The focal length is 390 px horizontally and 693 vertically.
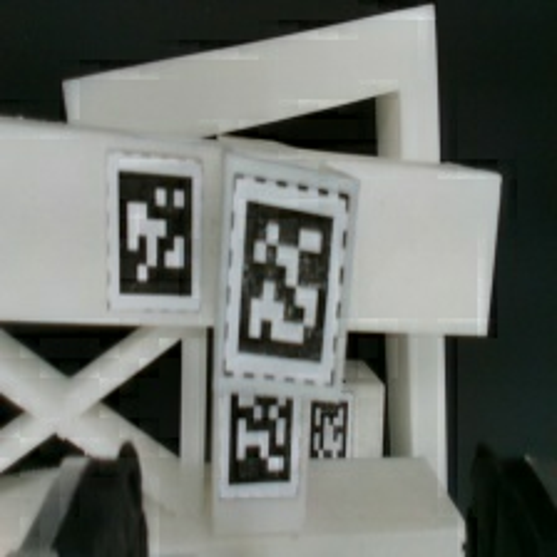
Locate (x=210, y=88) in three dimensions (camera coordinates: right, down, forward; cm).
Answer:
(-3.3, -4.8, 17.9)

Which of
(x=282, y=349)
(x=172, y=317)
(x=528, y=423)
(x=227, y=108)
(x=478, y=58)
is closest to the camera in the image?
(x=282, y=349)

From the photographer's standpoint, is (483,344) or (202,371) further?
(483,344)

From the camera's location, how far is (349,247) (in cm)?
9.0

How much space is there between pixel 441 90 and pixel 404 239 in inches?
4.90

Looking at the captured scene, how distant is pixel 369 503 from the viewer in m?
0.145

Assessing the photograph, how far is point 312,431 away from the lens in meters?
0.209

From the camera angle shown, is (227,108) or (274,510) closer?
(274,510)

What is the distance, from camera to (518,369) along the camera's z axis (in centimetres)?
25.4

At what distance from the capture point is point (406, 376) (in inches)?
8.34

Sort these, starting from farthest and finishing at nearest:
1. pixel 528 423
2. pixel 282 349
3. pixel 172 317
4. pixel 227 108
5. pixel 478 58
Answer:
pixel 528 423
pixel 478 58
pixel 227 108
pixel 172 317
pixel 282 349

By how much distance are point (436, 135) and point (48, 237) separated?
16.9 cm

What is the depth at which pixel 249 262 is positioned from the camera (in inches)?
3.46

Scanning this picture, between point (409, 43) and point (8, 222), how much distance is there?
169mm

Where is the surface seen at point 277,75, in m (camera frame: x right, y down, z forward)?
(-0.002, -0.052, 0.184)

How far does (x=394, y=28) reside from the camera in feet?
0.622

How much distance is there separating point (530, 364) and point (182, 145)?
0.797 ft

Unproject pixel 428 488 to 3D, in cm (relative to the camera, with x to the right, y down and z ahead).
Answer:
(5.7, 4.7, 15.4)

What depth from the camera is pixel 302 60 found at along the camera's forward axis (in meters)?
0.185

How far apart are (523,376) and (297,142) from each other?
0.564 feet

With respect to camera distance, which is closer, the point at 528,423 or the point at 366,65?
the point at 366,65

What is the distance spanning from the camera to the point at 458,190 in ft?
0.414

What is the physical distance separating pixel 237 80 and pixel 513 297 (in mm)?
187
